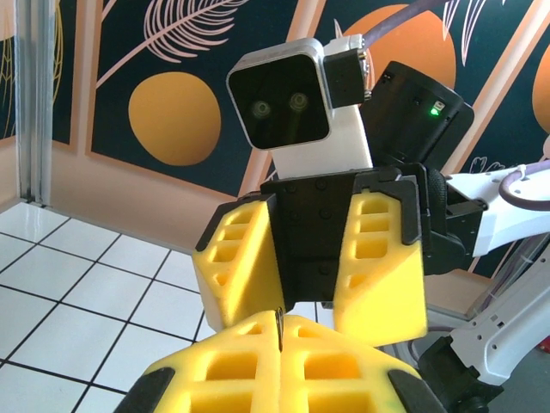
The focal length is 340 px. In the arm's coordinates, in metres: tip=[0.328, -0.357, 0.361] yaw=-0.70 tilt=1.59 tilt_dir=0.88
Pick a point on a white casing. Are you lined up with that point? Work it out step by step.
White casing: at (485, 346)
Where the gripper would land, going straight down: below the picture
Offset right in the picture: about 0.313 m
Offset up in the picture: about 0.224 m
Picture right, in the arm's axes = (cos(yaw), sin(yaw)) = (cos(-0.70), sin(-0.70)) = (0.765, -0.644)
Picture up, in the arm's axes = (-sin(yaw), cos(yaw)) = (0.644, 0.765)
Move = offset right * picture right + offset up * picture up = 0.313 * (0.765, -0.644) + 0.224 * (0.644, 0.765) = (0.384, -0.030) m
New position = tip + move = (0.328, -0.357) + (0.384, -0.030) = (0.712, -0.387) m
Length of the move = sqrt(0.384^2 + (-0.030)^2) = 0.385 m
Lined up (within 0.02 m)? 0.385 >= 0.02, so no
